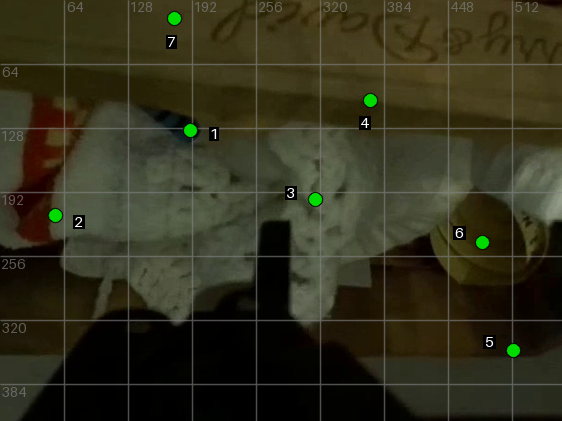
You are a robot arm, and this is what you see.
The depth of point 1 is 21.4 centimeters.
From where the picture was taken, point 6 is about 34.1 centimeters away.
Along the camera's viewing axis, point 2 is 21.9 centimeters out.
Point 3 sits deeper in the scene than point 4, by 4.4 centimeters.
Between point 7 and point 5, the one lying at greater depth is point 5.
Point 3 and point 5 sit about 20.6 centimeters from each other.
